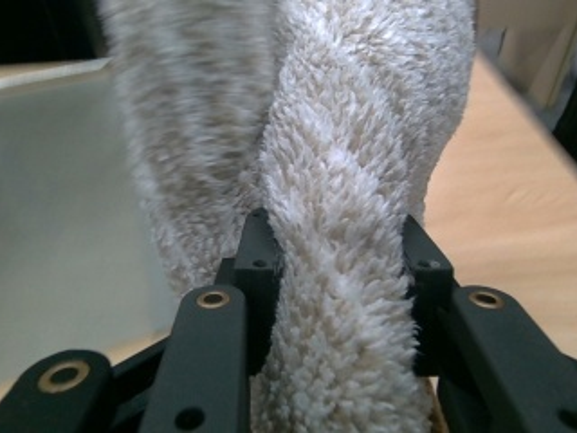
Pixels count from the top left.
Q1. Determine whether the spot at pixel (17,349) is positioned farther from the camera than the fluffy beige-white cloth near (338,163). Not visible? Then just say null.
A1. yep

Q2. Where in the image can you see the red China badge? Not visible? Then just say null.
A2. null

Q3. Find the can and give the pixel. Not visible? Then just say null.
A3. null

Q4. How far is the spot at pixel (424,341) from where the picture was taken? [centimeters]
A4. roughly 7.8 cm

